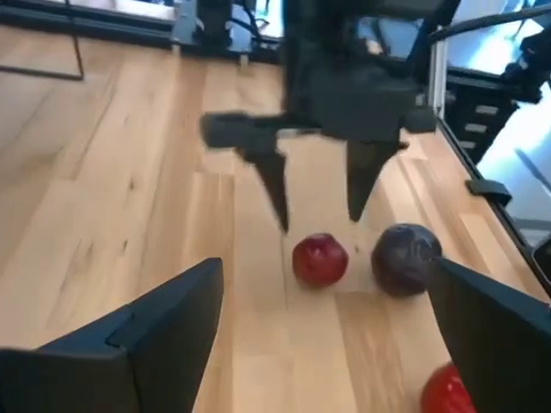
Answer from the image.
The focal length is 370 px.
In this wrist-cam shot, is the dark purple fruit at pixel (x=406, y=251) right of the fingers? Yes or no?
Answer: Yes
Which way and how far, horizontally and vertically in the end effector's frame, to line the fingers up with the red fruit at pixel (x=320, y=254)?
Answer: Right 0.7 cm and down 8.3 cm
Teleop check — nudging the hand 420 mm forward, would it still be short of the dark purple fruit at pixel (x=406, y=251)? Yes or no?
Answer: No
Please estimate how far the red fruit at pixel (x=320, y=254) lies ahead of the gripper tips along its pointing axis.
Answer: ~18.0 cm
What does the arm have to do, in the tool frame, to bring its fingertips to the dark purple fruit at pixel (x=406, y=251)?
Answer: Right 8.0 cm, down 8.3 cm and forward 18.4 cm
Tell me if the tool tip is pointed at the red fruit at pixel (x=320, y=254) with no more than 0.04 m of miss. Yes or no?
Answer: No
